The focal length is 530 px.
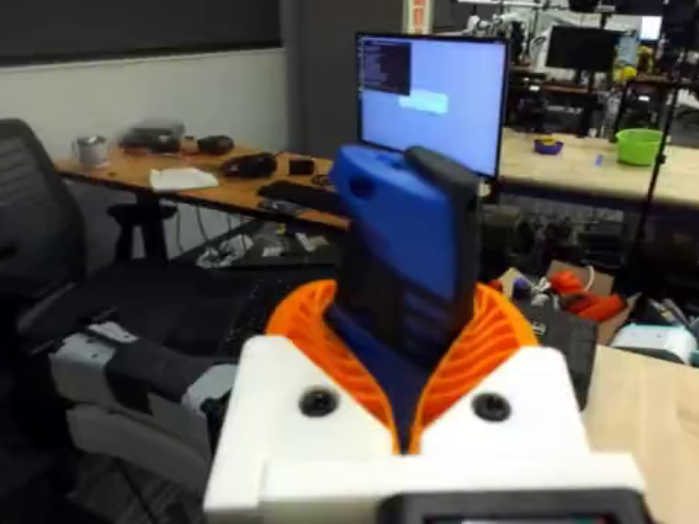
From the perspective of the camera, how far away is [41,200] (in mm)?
1764

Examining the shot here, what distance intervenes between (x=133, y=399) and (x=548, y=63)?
16.367 feet

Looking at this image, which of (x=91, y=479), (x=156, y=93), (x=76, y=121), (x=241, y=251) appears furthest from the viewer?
(x=241, y=251)

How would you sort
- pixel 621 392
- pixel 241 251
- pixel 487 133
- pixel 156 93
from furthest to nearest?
1. pixel 241 251
2. pixel 156 93
3. pixel 487 133
4. pixel 621 392

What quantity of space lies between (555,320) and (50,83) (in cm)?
203.5

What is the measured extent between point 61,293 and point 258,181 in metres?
0.726

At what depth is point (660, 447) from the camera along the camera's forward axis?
662 mm

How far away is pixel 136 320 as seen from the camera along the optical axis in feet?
5.421

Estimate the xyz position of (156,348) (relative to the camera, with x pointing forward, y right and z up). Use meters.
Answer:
(0.501, -0.175, -0.079)

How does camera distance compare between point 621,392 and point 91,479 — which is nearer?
point 621,392

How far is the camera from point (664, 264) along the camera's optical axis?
2.157m

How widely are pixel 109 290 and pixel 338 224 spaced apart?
2.707 ft

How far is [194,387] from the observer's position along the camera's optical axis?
1.486ft

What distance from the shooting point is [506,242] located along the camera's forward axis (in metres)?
2.564

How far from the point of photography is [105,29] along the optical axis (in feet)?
7.252

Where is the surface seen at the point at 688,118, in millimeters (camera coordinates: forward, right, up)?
(5644, 3758, 1597)

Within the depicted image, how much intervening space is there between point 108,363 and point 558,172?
204.1 cm

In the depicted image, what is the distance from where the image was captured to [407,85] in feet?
5.214

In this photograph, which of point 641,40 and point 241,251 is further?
point 641,40

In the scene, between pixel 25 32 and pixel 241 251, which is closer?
pixel 25 32

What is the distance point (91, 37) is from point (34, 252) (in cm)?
97.7

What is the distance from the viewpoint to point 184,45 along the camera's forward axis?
256.7cm

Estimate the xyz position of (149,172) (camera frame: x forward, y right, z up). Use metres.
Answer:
(1.957, -0.714, 0.322)
